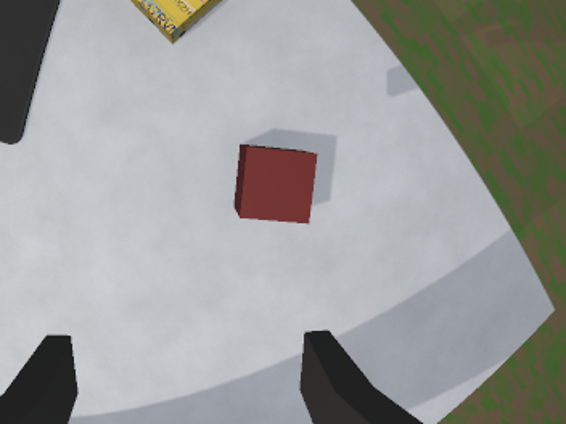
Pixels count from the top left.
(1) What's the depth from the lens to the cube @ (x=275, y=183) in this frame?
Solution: 14.9 inches
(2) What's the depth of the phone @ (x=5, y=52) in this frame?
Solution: 14.2 inches
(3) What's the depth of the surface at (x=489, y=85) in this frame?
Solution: 50.1 inches
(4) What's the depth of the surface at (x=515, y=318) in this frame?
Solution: 20.3 inches
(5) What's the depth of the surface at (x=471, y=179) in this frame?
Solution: 18.6 inches
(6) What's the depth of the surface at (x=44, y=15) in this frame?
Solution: 14.3 inches
